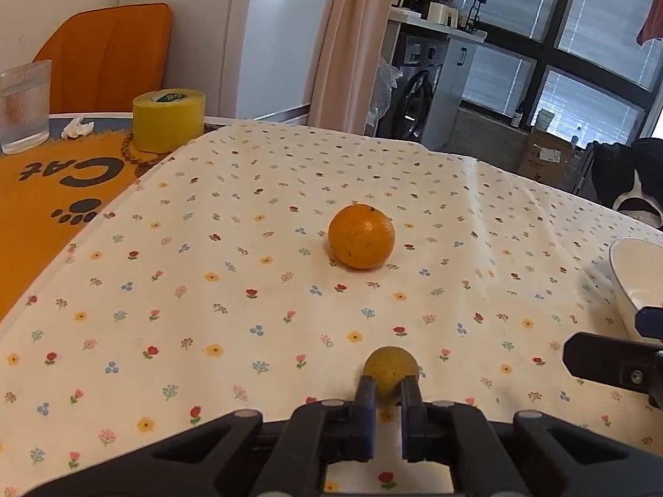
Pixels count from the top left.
[request] If something is placed just right of the small yellow-brown round fruit at [388, 364] in the picture, is it on the side of the small yellow-brown round fruit at [388, 364] that faces the yellow tape roll?
[reply] No.
[request] Scanning this image left to right, as in English, would you reach the white plate at [648, 274] before or after the centre?
[reply] After.
[request] When painting this scene from back to front, would the yellow tape roll be painted after the small yellow-brown round fruit at [388, 364]?
[reply] No.
[request] If this photo were flipped horizontally, which side of the yellow tape roll would the small yellow-brown round fruit at [388, 364] appear on, left or right?
[reply] Left.
[request] Using top-left origin pixel coordinates, which of the yellow tape roll or the small yellow-brown round fruit at [388, 364] has the minimum vertical coordinate?
[reply] The yellow tape roll.
[request] A robot ignoring depth compares the image sizes of the small yellow-brown round fruit at [388, 364] and the yellow tape roll. Would it overestimate or underestimate the true size of the small yellow-brown round fruit at [388, 364] relative to the yellow tape roll?
[reply] Overestimate.
